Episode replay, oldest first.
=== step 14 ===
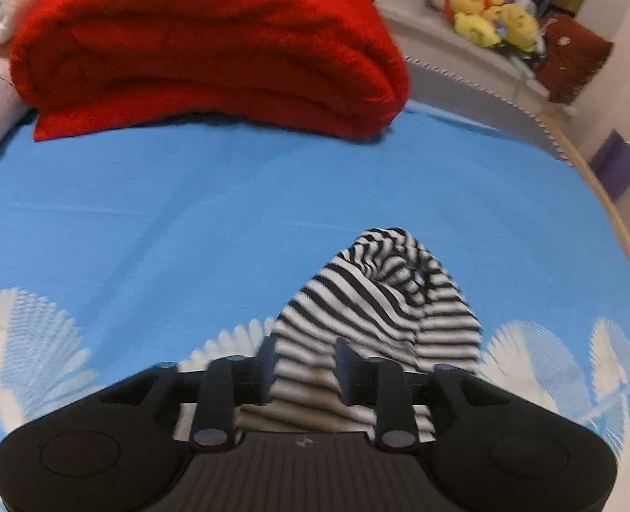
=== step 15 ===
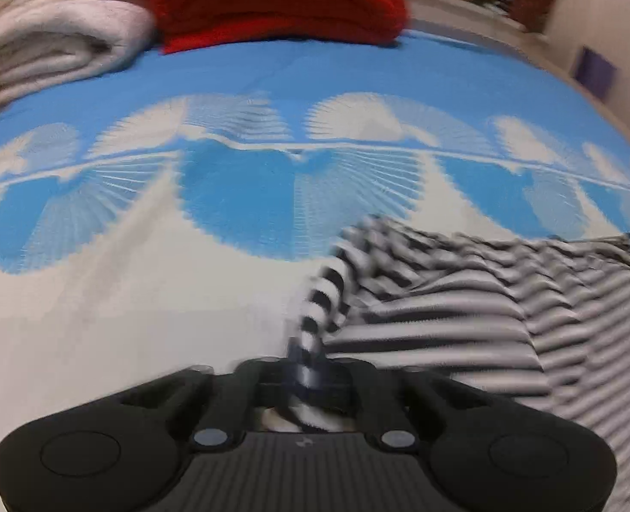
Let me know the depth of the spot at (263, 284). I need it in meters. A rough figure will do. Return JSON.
{"answer_m": 0.23}
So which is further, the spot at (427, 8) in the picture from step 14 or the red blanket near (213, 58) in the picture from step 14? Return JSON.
{"answer": "spot at (427, 8) in the picture from step 14"}
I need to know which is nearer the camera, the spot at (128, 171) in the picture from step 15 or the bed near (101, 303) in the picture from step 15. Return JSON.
{"answer": "bed near (101, 303) in the picture from step 15"}
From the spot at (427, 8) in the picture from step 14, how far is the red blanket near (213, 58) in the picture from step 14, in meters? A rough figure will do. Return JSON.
{"answer_m": 1.04}
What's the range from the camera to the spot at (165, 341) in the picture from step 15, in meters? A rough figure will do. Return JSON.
{"answer_m": 0.20}
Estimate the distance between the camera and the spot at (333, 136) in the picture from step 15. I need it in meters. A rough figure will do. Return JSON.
{"answer_m": 0.36}
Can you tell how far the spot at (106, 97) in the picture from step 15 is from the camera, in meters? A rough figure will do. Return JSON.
{"answer_m": 0.42}
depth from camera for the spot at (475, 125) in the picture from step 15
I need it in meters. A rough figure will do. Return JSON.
{"answer_m": 0.44}
